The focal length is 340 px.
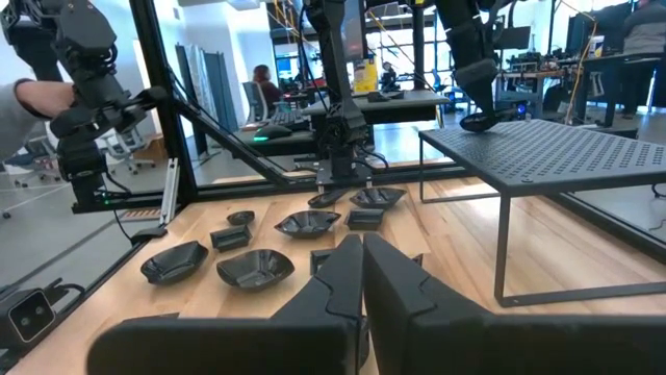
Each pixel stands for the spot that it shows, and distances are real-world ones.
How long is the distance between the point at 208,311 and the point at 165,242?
0.811 feet

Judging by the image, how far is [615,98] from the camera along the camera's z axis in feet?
11.95

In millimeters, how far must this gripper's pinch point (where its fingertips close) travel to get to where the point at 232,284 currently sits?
337

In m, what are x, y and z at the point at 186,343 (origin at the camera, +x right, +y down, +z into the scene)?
(-0.015, 0.016, 0.035)

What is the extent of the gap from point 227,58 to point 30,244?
302.8cm

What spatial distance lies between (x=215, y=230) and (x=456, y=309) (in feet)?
1.98

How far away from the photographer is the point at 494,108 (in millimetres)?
526

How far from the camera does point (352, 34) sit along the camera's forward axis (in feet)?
3.98

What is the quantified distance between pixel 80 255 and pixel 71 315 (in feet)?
8.36

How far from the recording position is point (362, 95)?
1.16 m

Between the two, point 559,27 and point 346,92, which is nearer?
point 346,92

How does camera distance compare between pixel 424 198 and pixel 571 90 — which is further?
pixel 571 90

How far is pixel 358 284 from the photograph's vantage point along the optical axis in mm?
71

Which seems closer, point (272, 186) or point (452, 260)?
point (452, 260)

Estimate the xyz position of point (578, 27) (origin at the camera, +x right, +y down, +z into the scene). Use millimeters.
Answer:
(2737, -1790, 3694)

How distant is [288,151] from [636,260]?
0.90 m

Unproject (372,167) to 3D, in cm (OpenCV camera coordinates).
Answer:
(9.8, -5.3, 78.8)

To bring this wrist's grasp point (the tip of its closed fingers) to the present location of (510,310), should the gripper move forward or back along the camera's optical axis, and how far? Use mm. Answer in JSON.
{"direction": "forward", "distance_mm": 238}

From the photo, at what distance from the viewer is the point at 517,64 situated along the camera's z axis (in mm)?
4091

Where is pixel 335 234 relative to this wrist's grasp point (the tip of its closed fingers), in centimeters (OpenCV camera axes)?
(-0.1, 5.4, 44.1)

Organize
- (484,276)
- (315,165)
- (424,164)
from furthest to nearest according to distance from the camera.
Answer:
(315,165) > (424,164) > (484,276)

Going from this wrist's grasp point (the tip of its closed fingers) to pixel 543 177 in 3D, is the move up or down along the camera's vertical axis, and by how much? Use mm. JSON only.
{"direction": "up", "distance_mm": 30}

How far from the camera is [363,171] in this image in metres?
0.78

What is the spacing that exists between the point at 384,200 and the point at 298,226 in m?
0.17

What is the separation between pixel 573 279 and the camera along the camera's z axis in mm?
384

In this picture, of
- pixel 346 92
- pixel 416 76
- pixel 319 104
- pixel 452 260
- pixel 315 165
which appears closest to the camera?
pixel 452 260

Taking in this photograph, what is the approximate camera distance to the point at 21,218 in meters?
3.38
